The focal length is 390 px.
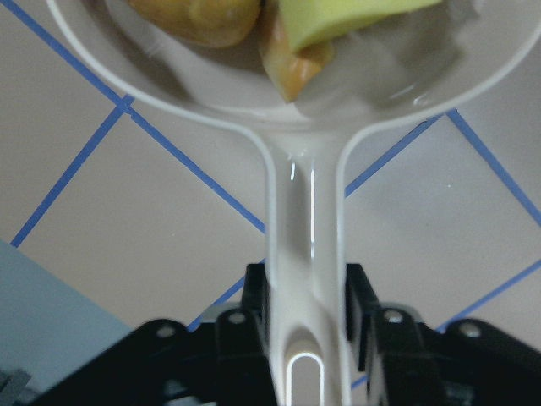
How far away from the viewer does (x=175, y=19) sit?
0.182 metres

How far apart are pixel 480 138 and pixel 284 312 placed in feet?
1.175

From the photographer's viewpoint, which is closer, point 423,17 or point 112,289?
point 423,17

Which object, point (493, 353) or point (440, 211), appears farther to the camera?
point (440, 211)

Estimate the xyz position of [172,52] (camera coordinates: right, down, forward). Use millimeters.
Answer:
(-51, -76, 198)

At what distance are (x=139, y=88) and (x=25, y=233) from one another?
15.37 inches

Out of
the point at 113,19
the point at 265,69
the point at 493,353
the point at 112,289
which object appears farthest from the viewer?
the point at 112,289

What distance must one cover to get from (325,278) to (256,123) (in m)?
0.070

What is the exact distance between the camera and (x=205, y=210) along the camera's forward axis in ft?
1.454

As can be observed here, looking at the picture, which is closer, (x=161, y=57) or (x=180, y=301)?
(x=161, y=57)

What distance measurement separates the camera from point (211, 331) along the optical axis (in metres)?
0.107

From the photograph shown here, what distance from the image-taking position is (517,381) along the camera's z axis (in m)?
0.089

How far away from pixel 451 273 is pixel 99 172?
16.48 inches

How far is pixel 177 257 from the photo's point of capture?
46.1 centimetres

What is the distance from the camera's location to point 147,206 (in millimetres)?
444

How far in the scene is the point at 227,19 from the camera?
0.608ft

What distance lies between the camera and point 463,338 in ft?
0.325

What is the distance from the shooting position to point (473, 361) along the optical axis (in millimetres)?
97

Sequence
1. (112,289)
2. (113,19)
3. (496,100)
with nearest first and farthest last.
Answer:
1. (113,19)
2. (496,100)
3. (112,289)

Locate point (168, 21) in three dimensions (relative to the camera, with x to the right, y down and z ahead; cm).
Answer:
(-5.0, -8.5, 18.3)

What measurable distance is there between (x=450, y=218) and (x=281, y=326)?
35.2 cm

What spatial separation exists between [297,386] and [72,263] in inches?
14.47

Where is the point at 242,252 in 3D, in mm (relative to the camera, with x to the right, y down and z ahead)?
(-37, 59, 457)
